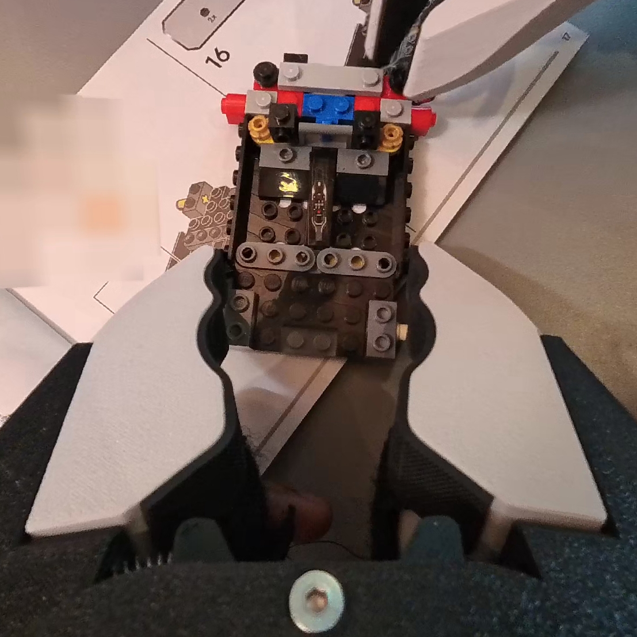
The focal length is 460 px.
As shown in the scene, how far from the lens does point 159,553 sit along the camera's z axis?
0.229 feet

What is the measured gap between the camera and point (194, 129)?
152 millimetres

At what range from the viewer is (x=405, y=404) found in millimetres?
79

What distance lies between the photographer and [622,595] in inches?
2.22

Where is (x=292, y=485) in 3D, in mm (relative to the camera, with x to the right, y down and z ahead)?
(-8, 48, 141)

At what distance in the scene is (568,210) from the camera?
151mm

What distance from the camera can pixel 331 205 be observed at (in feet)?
0.454

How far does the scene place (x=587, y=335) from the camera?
0.147m

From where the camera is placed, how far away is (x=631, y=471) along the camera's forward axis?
0.225 feet

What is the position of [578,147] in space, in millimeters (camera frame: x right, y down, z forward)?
(88, -59, 153)

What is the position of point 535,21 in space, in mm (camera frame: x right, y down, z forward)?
(50, -69, 101)

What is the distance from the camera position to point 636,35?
0.515 feet
